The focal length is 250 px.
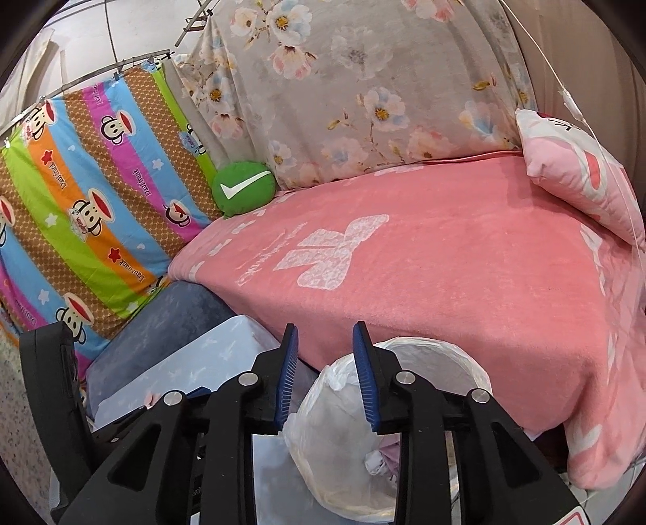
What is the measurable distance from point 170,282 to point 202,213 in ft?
1.32

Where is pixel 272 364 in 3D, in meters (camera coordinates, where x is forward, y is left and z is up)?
(0.092, 0.021, -0.037)

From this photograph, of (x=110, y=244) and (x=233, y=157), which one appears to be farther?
(x=233, y=157)

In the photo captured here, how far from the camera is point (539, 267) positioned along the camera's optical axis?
11.04 inches

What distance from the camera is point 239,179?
122.2cm

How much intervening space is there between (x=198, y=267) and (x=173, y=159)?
636 millimetres

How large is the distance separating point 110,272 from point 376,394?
1.21m

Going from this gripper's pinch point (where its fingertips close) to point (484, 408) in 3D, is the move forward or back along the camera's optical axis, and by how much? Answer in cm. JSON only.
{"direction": "back", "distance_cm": 7.1}

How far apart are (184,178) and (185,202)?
0.13m

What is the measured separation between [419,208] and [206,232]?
1.05 m

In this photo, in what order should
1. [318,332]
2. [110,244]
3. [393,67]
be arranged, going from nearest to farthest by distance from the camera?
[318,332], [393,67], [110,244]

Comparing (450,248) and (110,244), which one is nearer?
(450,248)

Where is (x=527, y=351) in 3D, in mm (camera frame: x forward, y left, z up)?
(224, -254, -101)

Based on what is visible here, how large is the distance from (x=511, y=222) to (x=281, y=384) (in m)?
0.50

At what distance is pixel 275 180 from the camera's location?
1286mm

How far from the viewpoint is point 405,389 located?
7.2cm

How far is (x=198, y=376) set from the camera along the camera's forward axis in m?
0.46

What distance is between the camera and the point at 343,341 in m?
0.45

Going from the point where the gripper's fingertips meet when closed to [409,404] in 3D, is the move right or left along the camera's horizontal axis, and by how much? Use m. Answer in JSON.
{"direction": "right", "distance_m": 0.026}

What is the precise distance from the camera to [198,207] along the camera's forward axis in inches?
46.67

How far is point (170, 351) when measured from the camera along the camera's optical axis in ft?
2.38

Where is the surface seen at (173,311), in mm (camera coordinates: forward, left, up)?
(806, 566, -150)

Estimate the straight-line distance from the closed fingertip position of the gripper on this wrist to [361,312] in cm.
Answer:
27.2

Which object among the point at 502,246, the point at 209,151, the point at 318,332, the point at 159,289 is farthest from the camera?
the point at 209,151

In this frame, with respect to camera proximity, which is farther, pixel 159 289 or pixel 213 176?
pixel 213 176

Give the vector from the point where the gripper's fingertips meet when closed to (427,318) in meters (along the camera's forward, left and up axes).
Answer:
(0.196, -0.143, -0.030)

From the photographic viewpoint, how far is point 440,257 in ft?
1.33
